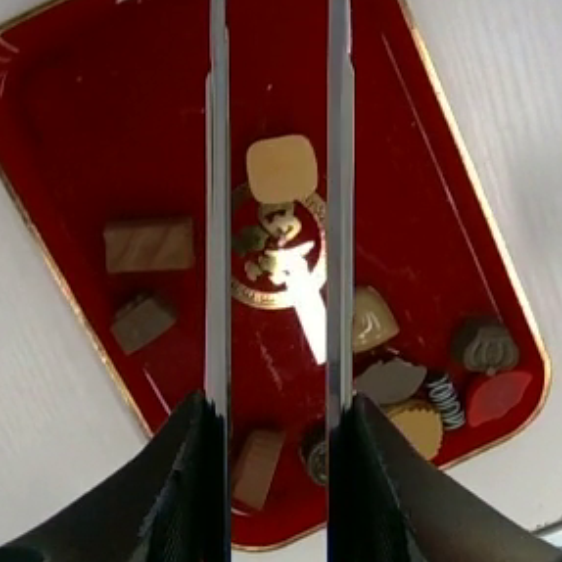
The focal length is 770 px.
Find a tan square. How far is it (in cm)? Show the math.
Position in the image: (282, 173)
Edges: (281, 138), (281, 202)
Apparent span = 202 - 138 = 64 px
Actual span ≈ 2.5 cm
Depth = focal length · actual span / apparent span = 770 · 2.5 / 64 = 30.1 cm
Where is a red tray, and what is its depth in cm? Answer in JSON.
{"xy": [87, 89], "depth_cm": 30.4}
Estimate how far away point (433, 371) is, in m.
0.342
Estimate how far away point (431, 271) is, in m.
0.333
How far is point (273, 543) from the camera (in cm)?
33.8
